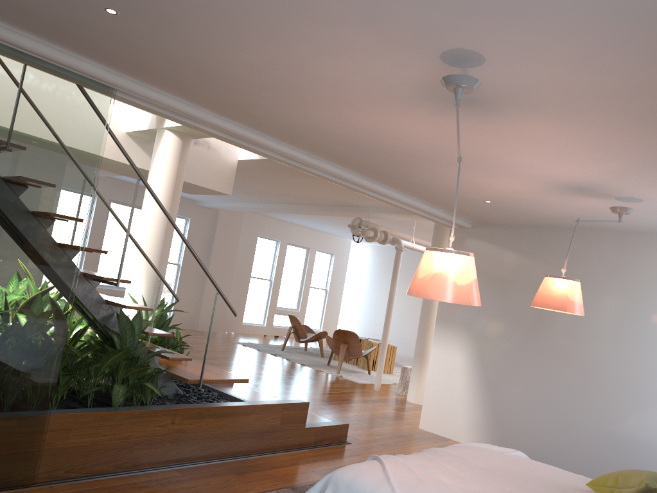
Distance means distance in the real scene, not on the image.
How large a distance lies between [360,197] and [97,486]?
552 centimetres

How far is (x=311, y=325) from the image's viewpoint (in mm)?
15145

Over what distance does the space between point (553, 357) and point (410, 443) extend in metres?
1.62

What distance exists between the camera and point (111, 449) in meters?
3.54

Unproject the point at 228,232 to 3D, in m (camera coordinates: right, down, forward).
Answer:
(-2.22, -0.31, 12.64)

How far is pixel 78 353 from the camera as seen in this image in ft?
11.8

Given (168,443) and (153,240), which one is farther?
(153,240)

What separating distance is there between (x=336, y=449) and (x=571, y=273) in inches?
110

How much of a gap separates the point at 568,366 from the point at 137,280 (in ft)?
13.5

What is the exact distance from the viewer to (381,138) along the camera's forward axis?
362 cm

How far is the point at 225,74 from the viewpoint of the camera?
2.93 m

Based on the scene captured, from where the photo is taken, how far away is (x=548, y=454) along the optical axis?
5.40 metres

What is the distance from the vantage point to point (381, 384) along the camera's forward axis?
9.16 m

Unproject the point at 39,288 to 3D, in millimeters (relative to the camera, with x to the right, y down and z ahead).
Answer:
(-1565, 229, 3083)

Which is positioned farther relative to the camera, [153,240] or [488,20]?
[153,240]

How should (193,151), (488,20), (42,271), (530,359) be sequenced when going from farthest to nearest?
(193,151) → (530,359) → (42,271) → (488,20)

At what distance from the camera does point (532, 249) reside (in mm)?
5835

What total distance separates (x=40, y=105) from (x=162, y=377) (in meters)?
2.15

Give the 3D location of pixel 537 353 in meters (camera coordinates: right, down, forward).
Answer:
(2.06, 1.06, 5.63)

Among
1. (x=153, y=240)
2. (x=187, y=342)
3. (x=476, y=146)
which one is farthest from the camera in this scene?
(x=187, y=342)

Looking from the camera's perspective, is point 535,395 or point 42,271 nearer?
point 42,271

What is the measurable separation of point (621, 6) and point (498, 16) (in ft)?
1.23

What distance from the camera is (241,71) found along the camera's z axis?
285 centimetres
